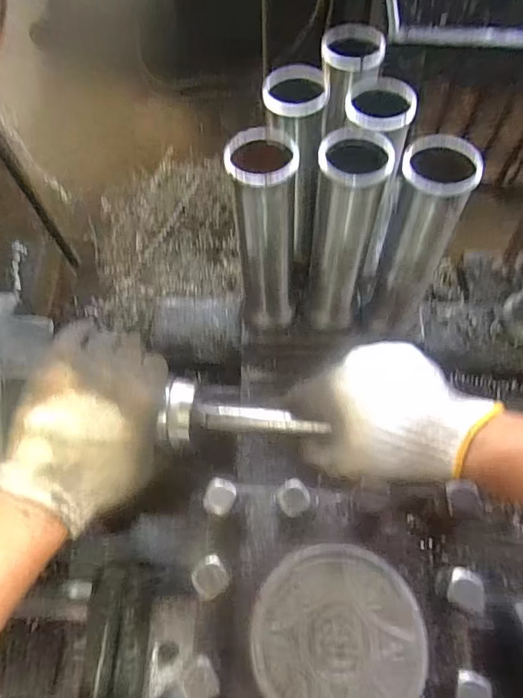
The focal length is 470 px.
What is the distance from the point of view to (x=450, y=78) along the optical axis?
51.80 inches

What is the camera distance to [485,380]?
0.52 metres

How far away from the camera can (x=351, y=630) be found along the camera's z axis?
22.2cm

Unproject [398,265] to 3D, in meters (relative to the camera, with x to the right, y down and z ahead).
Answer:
(0.115, -0.070, 0.393)

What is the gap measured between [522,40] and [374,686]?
141.0 cm

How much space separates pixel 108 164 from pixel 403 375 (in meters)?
1.81

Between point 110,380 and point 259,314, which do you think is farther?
point 259,314

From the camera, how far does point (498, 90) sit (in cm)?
125.4

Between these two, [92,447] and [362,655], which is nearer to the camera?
[362,655]

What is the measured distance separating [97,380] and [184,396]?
68mm

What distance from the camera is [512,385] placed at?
518 mm

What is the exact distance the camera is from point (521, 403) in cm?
51.7

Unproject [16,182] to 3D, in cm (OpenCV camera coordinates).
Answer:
(-39.8, -27.1, 76.0)

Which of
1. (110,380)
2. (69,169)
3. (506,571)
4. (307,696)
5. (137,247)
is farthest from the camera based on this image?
(69,169)

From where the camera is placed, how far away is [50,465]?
0.944 ft

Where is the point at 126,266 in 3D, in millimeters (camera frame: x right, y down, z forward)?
(-332, -204, 1156)

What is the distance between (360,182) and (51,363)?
9.64 inches

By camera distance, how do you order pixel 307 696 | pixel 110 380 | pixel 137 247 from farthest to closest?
pixel 137 247
pixel 110 380
pixel 307 696

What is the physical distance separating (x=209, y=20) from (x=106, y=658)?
6.694ft

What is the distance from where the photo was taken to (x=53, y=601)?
449 millimetres

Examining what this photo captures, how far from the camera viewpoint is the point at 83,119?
190.3cm

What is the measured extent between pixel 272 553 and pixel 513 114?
1.44 meters

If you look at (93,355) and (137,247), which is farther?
(137,247)
